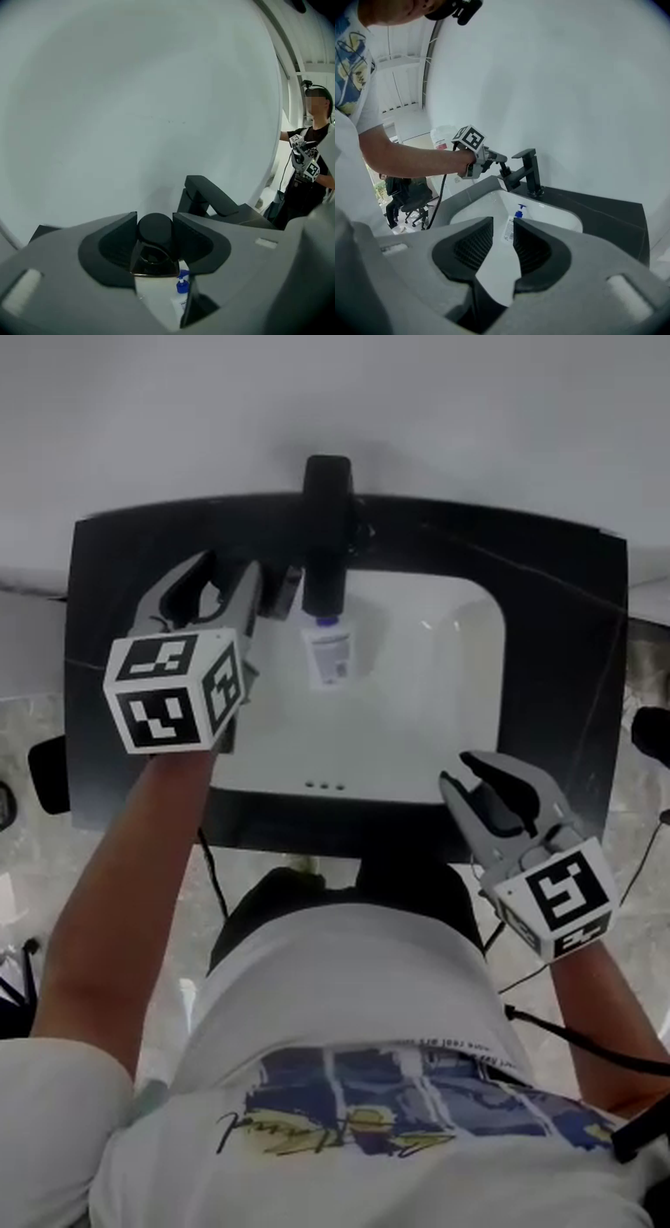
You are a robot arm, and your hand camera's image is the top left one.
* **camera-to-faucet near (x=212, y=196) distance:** 135 mm
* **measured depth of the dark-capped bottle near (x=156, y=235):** 80 mm
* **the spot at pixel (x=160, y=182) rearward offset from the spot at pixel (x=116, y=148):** 58 mm
